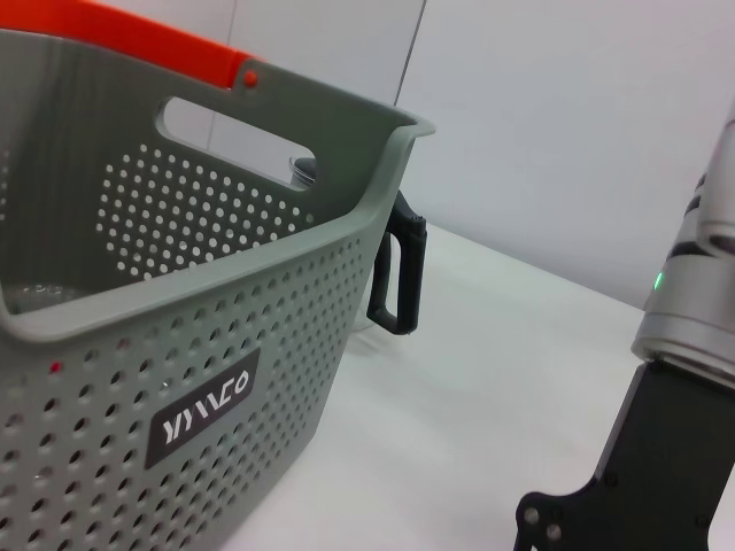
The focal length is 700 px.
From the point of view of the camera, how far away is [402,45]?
91.4cm

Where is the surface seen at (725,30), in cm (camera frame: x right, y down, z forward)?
(40.4, -27.7, 78.0)

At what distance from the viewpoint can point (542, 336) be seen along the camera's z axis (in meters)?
0.683

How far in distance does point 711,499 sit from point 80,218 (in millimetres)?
388

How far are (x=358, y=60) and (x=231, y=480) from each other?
0.684m

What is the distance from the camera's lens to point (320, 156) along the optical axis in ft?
1.310

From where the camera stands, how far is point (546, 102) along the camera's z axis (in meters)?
0.874

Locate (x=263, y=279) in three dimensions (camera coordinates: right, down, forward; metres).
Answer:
(-0.032, 0.000, 0.233)

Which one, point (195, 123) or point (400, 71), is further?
point (400, 71)

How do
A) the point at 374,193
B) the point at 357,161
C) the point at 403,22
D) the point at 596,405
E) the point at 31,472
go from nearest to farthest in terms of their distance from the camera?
the point at 31,472
the point at 374,193
the point at 357,161
the point at 596,405
the point at 403,22

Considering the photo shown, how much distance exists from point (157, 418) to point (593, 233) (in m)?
0.778

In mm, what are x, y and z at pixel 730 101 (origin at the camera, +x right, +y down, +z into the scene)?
(416, -201, 793)

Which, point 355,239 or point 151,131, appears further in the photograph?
point 151,131

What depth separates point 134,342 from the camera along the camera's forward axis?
184 mm

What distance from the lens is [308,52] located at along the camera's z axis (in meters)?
0.803

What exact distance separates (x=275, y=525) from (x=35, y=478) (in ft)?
0.600

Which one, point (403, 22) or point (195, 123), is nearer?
point (195, 123)

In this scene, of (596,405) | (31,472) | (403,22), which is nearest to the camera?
(31,472)

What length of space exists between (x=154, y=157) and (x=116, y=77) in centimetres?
5.2

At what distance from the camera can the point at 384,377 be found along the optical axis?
1.685 ft

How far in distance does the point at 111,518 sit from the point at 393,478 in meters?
0.216

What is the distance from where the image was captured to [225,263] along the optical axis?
0.205m

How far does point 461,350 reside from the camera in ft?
1.960
